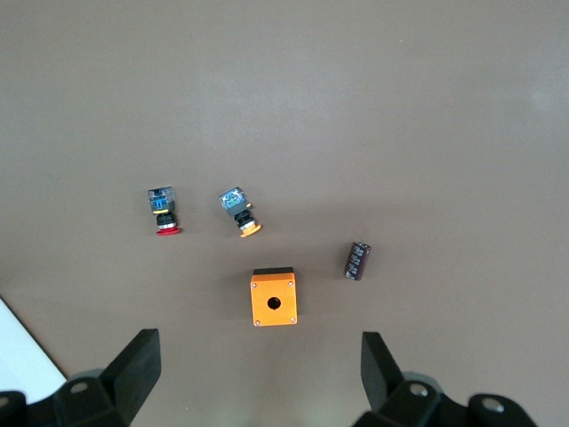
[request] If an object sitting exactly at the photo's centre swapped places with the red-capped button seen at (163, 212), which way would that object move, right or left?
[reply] left
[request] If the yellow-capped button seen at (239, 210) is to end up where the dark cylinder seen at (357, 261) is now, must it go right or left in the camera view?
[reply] right
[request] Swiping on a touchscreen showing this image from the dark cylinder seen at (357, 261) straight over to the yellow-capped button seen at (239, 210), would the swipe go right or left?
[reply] left
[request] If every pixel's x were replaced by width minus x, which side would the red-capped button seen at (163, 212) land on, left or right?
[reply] right
